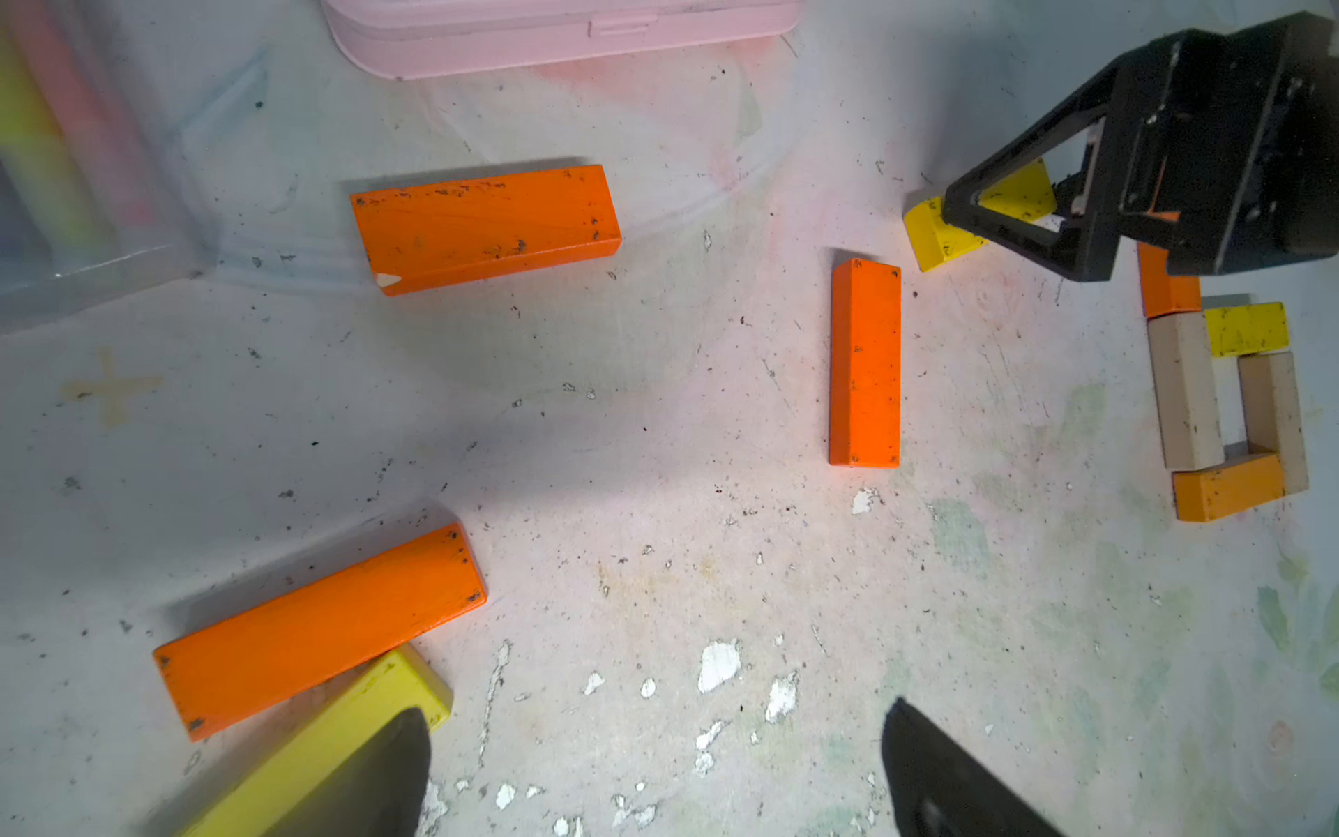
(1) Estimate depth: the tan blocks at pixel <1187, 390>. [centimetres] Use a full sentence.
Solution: The depth of the tan blocks at pixel <1187, 390> is 27.9 cm.
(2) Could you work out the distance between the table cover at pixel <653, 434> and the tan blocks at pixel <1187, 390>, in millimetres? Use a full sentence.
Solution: Going straight from the table cover at pixel <653, 434> to the tan blocks at pixel <1187, 390> covers 330 mm.
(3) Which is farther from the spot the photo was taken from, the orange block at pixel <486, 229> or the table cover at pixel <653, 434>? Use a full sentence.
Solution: Between the orange block at pixel <486, 229> and the table cover at pixel <653, 434>, the greater distance from the camera belongs to the table cover.
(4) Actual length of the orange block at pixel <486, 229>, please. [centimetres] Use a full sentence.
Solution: A ruler laid along the orange block at pixel <486, 229> would read about 8.7 cm.
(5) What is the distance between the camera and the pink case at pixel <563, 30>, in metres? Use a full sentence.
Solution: The distance from the camera to the pink case at pixel <563, 30> is 0.171 m.
